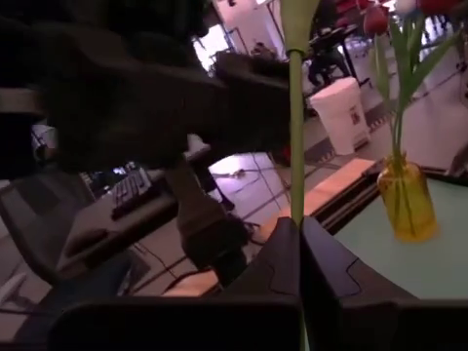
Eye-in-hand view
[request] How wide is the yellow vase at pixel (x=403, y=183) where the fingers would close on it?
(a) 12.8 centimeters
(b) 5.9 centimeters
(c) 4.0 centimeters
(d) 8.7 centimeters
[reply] (b) 5.9 centimeters
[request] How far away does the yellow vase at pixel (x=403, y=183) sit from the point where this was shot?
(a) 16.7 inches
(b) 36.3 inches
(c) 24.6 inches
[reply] (a) 16.7 inches
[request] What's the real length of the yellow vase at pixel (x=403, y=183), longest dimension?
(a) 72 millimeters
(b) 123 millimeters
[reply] (b) 123 millimeters
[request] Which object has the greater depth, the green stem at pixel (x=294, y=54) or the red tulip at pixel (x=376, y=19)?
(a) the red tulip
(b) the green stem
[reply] (a) the red tulip
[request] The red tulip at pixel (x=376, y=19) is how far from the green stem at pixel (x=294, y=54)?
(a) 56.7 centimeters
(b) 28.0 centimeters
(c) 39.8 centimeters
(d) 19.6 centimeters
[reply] (c) 39.8 centimeters
